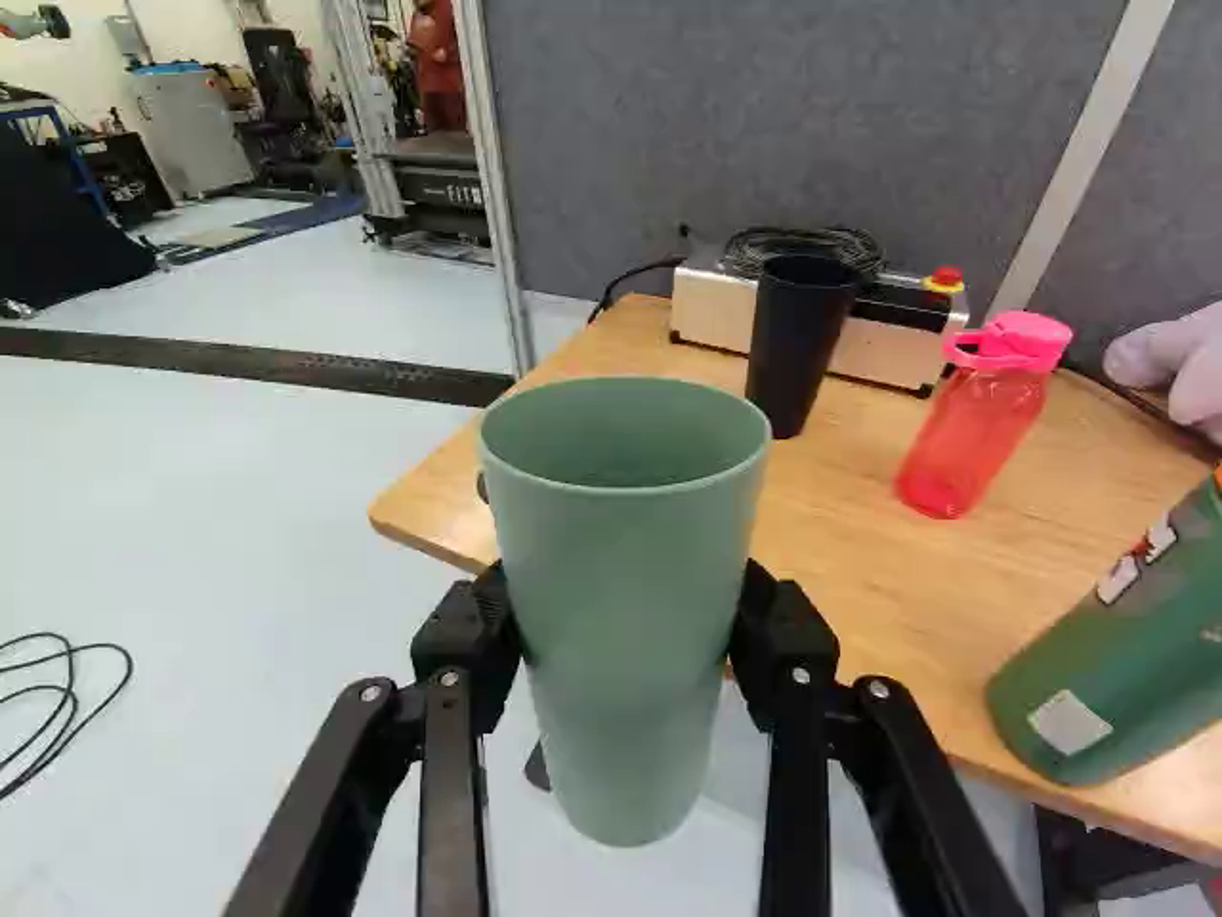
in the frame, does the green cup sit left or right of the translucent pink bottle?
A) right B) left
B) left
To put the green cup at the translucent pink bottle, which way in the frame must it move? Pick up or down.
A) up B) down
A) up
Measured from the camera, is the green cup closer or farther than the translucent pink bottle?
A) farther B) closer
B) closer
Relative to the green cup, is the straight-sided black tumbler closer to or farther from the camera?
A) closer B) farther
B) farther
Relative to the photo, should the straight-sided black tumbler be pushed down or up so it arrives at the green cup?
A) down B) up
A) down
